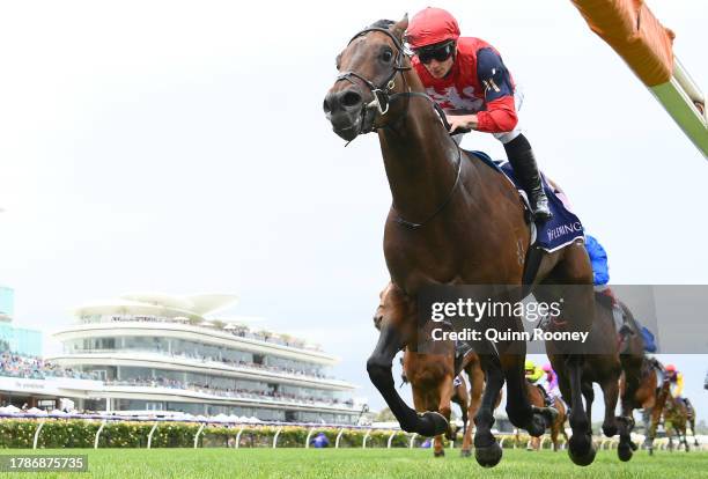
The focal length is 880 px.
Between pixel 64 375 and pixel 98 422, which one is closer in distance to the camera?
pixel 98 422

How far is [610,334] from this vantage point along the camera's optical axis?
7.88 m

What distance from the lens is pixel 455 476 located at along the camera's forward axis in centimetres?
652

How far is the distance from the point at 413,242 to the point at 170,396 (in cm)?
6342

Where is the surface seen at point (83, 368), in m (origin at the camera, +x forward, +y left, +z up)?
(68.25, 20.87, -9.97)

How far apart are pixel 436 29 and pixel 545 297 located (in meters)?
2.33

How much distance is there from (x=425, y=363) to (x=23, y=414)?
658 inches

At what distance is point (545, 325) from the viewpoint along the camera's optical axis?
6664mm

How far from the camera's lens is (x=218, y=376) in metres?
73.4

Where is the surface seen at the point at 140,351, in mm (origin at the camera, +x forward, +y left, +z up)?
(69000, 16675, -8722)

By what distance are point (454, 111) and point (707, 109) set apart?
4.87 feet

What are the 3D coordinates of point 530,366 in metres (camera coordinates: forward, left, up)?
(14.62, -2.92, -2.10)

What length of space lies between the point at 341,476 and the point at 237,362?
71.7 meters

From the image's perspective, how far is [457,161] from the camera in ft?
16.1

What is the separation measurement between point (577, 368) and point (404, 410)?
8.11ft

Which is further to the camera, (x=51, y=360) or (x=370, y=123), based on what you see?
(x=51, y=360)

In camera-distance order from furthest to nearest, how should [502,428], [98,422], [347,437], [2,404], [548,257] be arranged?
[502,428] > [2,404] > [347,437] > [98,422] > [548,257]

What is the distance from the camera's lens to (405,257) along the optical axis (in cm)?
476

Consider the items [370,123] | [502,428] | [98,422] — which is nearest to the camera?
[370,123]

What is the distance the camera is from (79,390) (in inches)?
2277

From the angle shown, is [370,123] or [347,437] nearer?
[370,123]

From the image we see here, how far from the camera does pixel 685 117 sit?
16.7 ft

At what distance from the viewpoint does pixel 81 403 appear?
59.0 m
